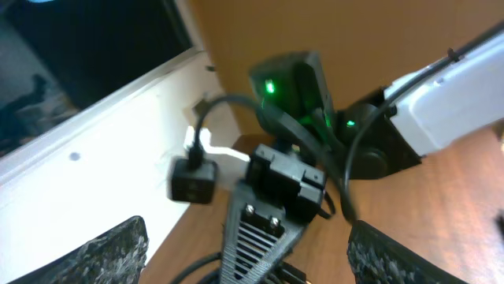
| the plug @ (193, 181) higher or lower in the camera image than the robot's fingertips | higher |
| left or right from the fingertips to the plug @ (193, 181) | left |
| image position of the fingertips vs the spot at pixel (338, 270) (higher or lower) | higher |
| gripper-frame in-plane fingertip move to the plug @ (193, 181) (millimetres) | 50 left; 55 down |
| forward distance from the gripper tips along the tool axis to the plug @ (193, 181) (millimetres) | 113 |
